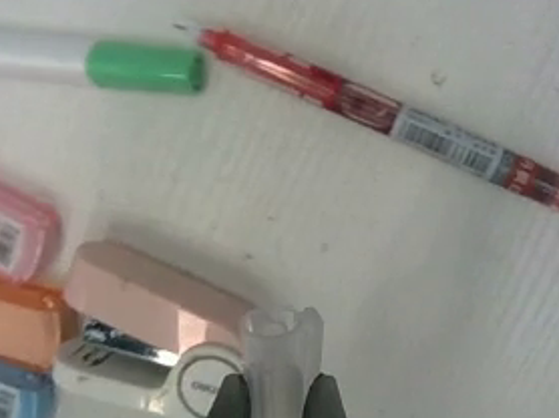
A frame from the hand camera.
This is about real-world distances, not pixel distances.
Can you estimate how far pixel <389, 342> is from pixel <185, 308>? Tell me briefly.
Close to 0.06 m.
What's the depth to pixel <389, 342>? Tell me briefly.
I'd say 0.23 m.
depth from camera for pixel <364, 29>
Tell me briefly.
About 0.21 m.
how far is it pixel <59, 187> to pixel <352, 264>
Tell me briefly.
~0.09 m
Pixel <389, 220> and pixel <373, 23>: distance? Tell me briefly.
That's roughly 0.05 m.
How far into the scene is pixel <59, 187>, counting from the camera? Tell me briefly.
0.25 m.
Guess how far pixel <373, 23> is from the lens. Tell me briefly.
About 0.21 m.
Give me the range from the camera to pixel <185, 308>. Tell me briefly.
Roughly 0.22 m.
